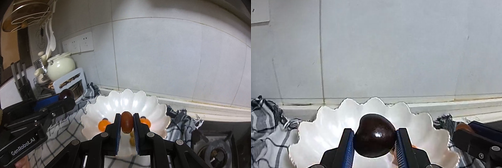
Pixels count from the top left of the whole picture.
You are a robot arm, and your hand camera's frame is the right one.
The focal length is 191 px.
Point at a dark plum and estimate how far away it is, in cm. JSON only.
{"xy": [375, 136], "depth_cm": 11.4}
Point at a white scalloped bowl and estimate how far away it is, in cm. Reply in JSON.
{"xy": [327, 135], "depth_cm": 36.6}
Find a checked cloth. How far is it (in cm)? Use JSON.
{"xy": [265, 147], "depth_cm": 33.0}
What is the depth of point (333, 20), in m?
0.355
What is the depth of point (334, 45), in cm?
38.1
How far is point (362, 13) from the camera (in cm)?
35.8
